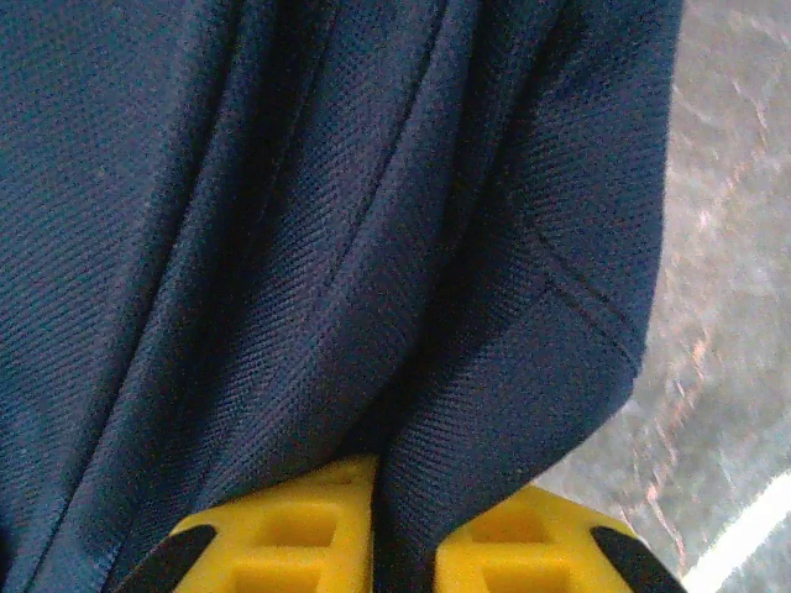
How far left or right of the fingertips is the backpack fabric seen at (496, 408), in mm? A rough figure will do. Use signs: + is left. -11
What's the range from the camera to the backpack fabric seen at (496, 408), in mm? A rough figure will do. 60
